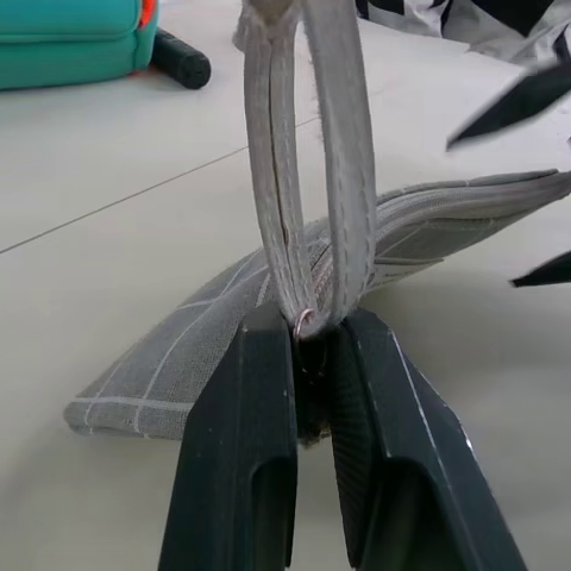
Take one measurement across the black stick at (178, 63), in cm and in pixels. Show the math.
Actual size: about 3.5 cm
Edges: (170, 77), (189, 45)
Size in the image = sqrt((189 - 170)^2 + (77 - 45)^2) = 37 px
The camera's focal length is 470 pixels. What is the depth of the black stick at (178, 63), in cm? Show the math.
Distance from the camera = focal length * actual size / size in the image = 470 * 3.5 / 37 = 44.5 cm
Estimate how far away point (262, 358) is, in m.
0.068
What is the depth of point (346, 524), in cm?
7.1
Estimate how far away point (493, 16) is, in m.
0.883
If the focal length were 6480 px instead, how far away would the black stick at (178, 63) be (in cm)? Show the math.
Distance from the camera = focal length * actual size / size in the image = 6480 * 3.5 / 37 = 613.0 cm
